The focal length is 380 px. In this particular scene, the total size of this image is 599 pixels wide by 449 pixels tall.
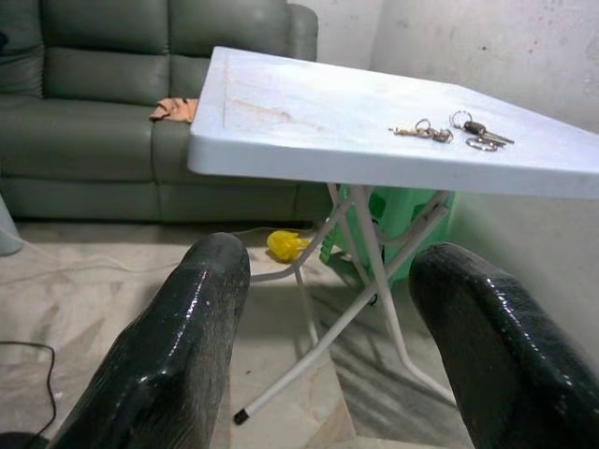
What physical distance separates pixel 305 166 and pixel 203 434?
1.255 ft

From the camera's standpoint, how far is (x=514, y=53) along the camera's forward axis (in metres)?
1.153

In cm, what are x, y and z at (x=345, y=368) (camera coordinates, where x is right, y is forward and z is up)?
(11.7, 106.3, -40.7)

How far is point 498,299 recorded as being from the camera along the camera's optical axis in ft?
0.230

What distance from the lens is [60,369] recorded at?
3.039 ft

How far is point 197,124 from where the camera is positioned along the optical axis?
0.431 metres

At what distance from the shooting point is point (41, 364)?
0.931 meters

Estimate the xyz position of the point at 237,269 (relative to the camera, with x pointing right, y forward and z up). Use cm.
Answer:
(-1.5, 8.8, -1.1)

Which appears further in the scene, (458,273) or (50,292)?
(50,292)

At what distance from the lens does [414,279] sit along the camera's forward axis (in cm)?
10.3

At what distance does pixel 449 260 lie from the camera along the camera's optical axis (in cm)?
8.9

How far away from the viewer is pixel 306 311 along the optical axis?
1.221m

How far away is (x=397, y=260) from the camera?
83.8 cm

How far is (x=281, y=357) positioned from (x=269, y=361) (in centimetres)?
3.8

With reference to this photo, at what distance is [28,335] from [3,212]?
0.442m

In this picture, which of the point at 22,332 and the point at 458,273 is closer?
the point at 458,273

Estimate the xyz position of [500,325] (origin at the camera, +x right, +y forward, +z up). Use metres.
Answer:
(0.034, 0.066, -0.018)

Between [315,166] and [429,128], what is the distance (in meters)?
0.221

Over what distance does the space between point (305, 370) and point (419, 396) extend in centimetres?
31.5

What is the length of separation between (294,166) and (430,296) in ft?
1.155

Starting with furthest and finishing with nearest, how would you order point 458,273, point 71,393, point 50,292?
point 50,292
point 71,393
point 458,273

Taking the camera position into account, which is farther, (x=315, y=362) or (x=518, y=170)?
(x=315, y=362)

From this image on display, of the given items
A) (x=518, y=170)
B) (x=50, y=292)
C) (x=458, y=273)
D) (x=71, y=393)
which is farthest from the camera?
(x=50, y=292)
